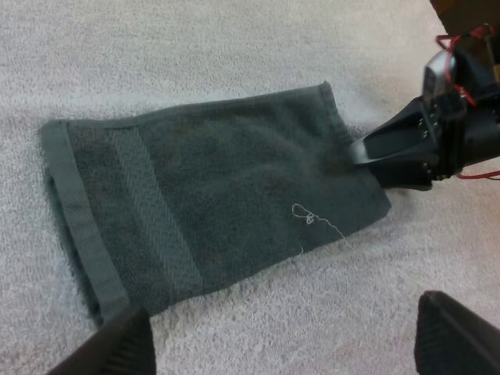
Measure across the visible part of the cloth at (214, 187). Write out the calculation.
Physical span ≈ 15.8 cm
Opposite edges: (184, 106), (247, 276)
Span in the image = sqrt((247 - 184)^2 + (276 - 106)^2) = 181 px
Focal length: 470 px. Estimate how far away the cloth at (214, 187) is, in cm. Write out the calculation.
Depth = focal length * physical span / span in the image = 470 * 15.8 / 181 = 41.0 cm
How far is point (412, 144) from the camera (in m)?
0.424
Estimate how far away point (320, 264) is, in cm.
41.8
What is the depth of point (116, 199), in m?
0.349
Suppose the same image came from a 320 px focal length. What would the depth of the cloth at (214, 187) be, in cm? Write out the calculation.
Depth = focal length * physical span / span in the image = 320 * 15.8 / 181 = 27.9 cm
